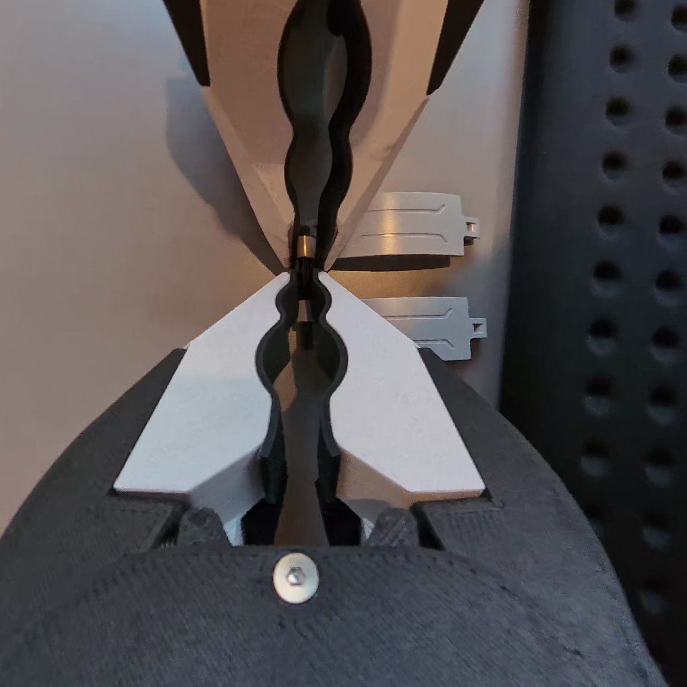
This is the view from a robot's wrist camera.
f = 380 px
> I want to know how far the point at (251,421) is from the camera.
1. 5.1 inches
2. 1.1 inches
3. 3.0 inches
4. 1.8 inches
3
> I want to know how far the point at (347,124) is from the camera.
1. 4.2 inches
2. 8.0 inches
1
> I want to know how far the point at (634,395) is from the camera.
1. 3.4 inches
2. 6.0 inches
2
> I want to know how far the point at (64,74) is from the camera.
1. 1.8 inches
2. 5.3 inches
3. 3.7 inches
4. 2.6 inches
2
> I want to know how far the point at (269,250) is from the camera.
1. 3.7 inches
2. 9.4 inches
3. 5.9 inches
3
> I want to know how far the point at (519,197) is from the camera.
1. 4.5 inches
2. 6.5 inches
2
